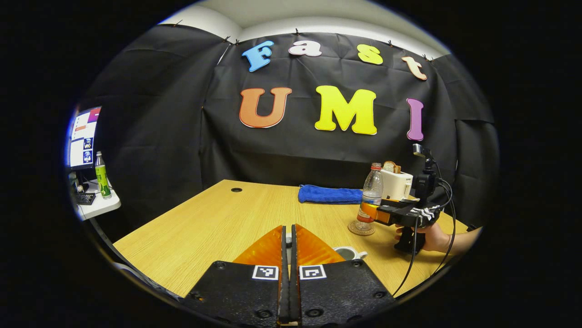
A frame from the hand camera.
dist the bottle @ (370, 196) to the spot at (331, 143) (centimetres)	43.5
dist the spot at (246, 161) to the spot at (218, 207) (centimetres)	39.0
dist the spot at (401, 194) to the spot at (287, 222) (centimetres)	49.7
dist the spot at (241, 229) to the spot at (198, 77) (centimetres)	99.2
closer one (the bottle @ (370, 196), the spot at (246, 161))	bottle @ (370, 196)
